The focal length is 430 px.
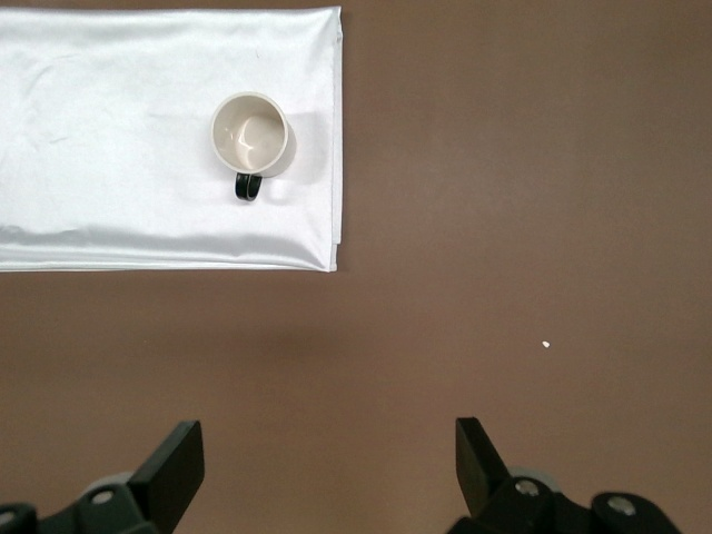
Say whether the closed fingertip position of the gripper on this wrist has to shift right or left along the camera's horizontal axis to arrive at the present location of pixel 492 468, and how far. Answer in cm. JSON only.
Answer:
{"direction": "right", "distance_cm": 4.7}

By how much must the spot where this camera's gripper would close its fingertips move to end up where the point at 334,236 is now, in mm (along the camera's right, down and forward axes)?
(-22, -104, 430)

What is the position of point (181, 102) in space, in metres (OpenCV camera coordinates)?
(-0.244, -0.229, 0.591)

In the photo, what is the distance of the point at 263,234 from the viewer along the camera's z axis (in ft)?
1.950

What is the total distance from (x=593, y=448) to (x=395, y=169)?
0.493 m

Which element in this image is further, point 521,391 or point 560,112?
point 521,391

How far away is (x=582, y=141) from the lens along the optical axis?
22.82 inches

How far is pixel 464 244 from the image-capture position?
59.8cm

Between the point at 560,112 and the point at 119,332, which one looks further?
the point at 119,332

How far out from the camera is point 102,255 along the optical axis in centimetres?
60.8

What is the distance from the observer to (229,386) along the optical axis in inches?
24.62

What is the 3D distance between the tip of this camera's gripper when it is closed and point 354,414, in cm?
48.4

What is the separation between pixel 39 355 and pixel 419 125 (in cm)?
64.4

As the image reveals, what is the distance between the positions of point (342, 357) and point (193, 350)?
217 mm

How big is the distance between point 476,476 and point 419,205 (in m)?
0.499

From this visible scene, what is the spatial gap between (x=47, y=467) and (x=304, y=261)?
1.667ft

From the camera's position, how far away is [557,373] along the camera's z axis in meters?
0.610

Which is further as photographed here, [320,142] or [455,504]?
[455,504]

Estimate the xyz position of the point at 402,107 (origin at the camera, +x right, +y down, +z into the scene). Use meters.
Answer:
(0.059, -0.219, 0.584)

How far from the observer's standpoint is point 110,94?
593 mm

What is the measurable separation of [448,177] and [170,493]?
0.535m

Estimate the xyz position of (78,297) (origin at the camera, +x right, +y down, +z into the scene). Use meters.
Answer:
(-0.407, 0.042, 0.620)

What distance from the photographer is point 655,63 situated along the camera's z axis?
1.858 feet

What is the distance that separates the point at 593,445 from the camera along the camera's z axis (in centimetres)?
61.8

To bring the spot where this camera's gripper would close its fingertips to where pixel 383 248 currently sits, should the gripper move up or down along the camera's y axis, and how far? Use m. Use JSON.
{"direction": "up", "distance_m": 0.088}
